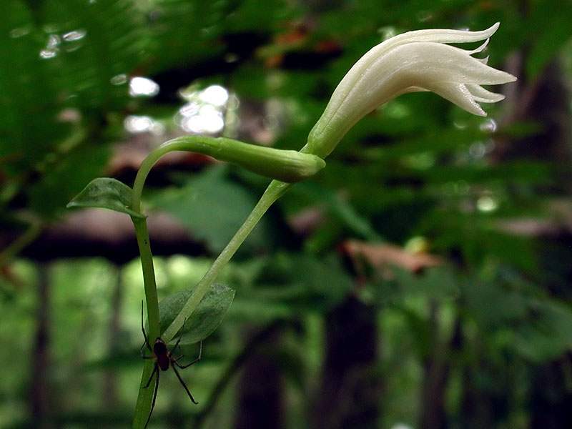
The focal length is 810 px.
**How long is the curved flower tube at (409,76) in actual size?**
Best guess, 1.8 centimeters.

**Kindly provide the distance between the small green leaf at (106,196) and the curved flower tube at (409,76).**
I'd say 2.5 centimeters.

